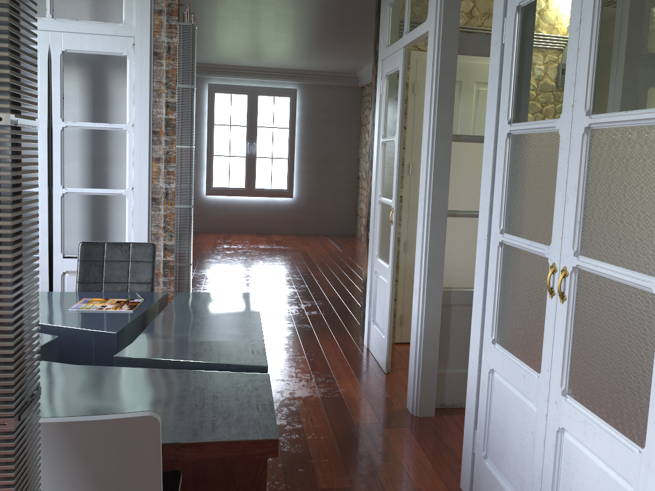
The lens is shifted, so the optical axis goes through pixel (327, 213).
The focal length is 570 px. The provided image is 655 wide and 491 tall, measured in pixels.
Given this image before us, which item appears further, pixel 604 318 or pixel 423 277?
pixel 423 277

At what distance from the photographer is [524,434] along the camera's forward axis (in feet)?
6.73

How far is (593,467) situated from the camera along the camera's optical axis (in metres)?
1.66

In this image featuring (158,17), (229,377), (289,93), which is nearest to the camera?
(229,377)

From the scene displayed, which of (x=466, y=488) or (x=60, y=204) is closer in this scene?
(x=466, y=488)

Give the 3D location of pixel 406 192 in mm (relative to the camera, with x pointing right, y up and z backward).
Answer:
(613, 169, -4392)

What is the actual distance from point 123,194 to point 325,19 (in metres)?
3.58

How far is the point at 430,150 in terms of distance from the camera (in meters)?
3.10

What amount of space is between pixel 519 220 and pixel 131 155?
262 cm

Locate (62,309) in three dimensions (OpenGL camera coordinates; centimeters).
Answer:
(-130, -47, -277)

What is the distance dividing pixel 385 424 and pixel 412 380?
30 centimetres

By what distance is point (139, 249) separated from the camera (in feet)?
10.8

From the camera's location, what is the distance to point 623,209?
157cm

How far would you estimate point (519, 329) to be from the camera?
2.12 m

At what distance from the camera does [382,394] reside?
11.6 ft

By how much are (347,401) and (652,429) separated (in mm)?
2191

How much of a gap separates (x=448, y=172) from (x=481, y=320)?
3.27ft

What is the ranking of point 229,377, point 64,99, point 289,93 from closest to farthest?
point 229,377, point 64,99, point 289,93

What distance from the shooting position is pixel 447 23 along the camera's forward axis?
3.03m

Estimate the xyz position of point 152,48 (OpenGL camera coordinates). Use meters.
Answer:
(-1.14, 1.08, -3.71)

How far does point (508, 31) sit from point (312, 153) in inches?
329

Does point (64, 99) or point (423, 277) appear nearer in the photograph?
point (423, 277)

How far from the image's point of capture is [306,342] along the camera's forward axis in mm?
4445
